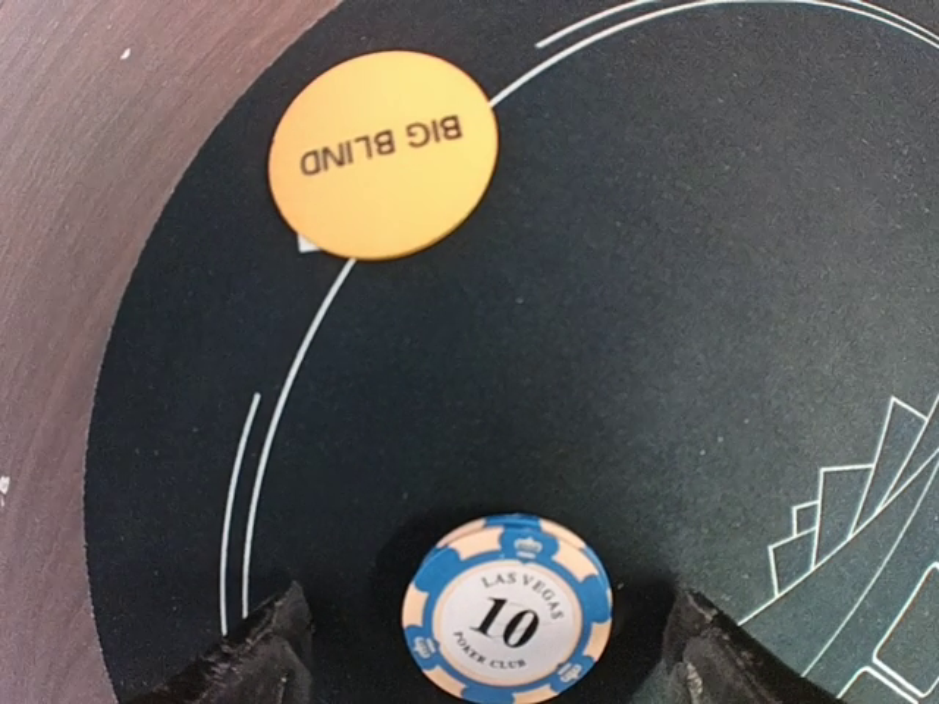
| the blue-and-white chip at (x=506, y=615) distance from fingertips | 1.1 centimeters |
